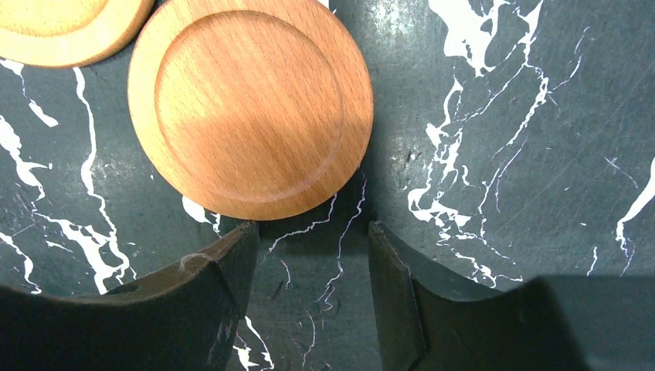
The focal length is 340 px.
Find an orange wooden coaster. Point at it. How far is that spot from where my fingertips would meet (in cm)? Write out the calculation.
Where the fingertips would meet: at (310, 228), depth ≈ 14.9 cm
Orange wooden coaster: at (251, 93), depth ≈ 12.0 cm
Forward = object depth − fingertip depth = 12.0 − 14.9 = -2.9 cm
Right of the fingertips ≈ -2.0 cm
Down from the fingertips ≈ -5.2 cm
Distance = √(forward² + right² + down²) = √((-2.9)² + (-2.0)² + (-5.2)²) = 6.3 cm
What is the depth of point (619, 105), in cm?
12.9
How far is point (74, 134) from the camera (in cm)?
13.4
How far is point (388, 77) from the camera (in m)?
0.125
